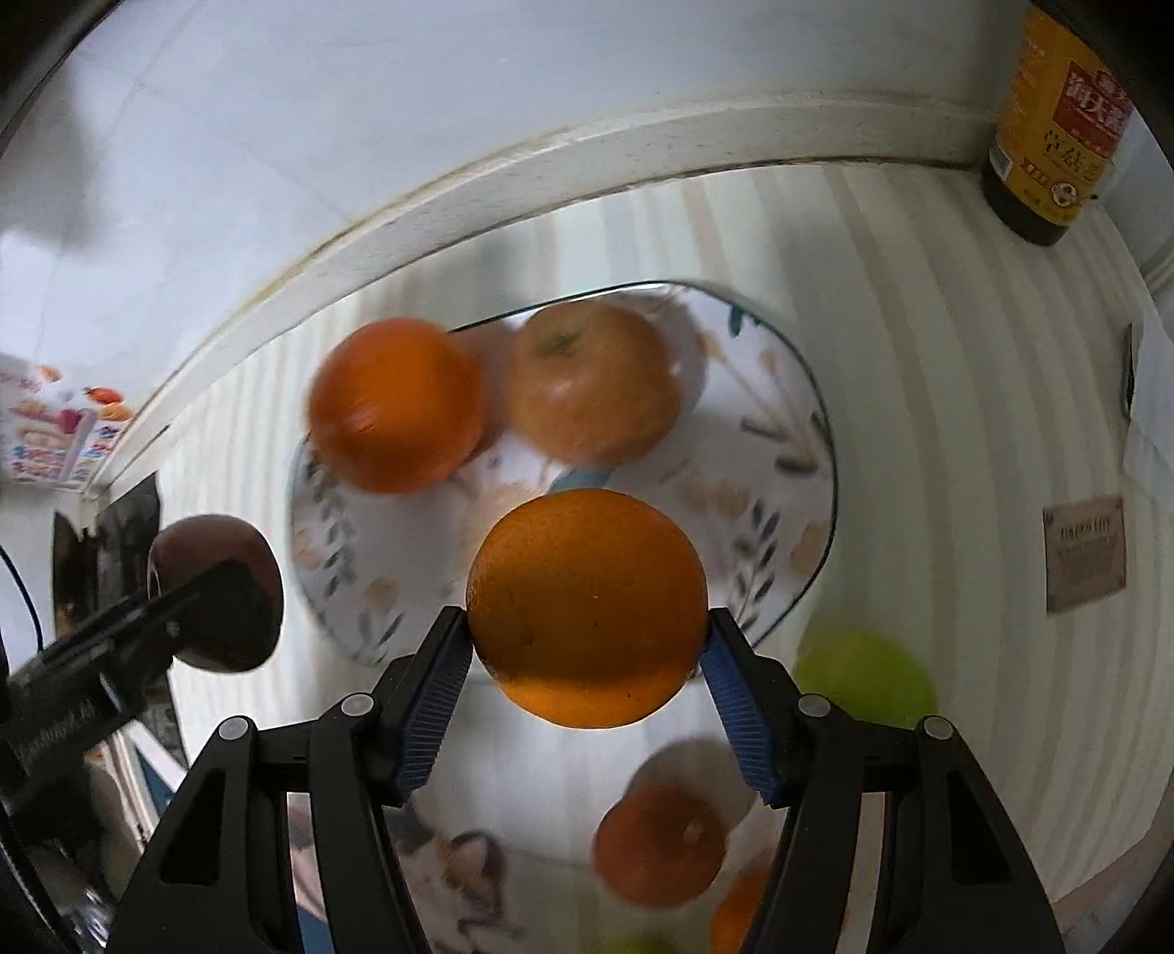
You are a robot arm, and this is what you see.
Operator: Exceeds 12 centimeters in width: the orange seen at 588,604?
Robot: No.
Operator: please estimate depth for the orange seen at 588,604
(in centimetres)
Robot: 9.0
